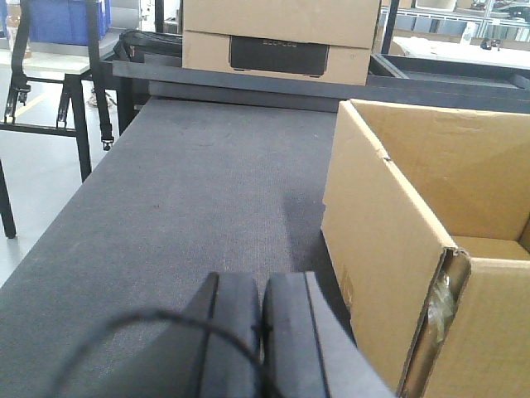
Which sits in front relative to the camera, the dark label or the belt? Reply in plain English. The nearer one is the belt.
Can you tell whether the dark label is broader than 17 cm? No.
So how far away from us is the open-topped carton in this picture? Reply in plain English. I'd estimate 33.1 cm.
